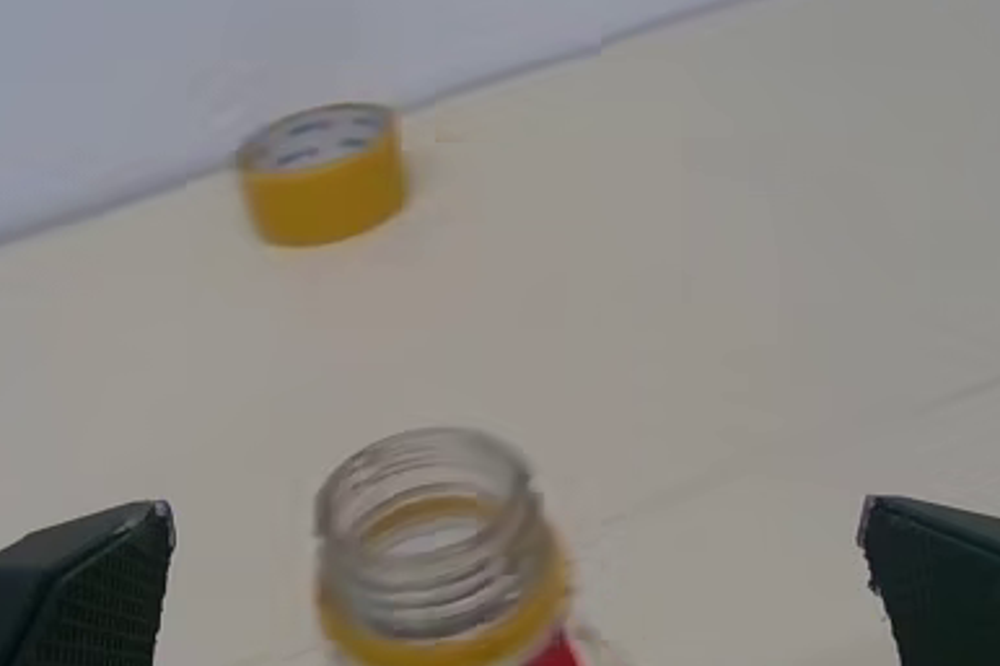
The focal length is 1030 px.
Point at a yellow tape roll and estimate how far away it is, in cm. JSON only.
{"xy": [322, 174], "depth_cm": 52.0}
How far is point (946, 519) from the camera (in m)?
0.09
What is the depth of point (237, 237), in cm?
55.6
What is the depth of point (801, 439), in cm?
32.7
